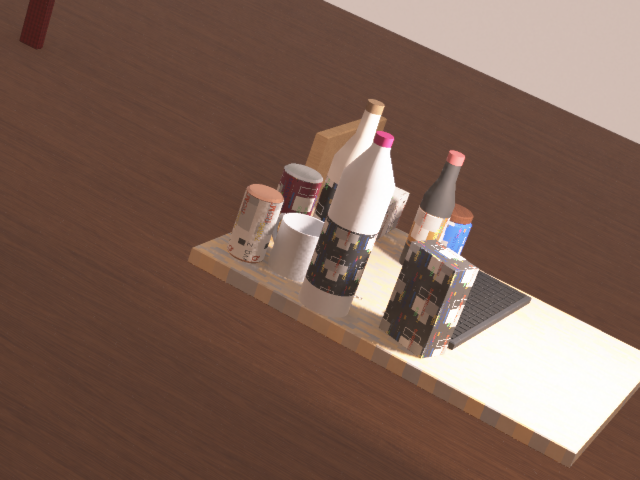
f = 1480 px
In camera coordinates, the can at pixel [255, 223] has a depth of 2.47 m.
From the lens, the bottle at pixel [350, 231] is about 2.36 m away.
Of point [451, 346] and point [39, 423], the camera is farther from point [39, 423].
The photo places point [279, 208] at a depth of 2.48 m.
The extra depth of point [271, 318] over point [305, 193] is 1.29 m.
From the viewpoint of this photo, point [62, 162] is 4.46 m away.
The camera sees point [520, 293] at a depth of 2.74 m.
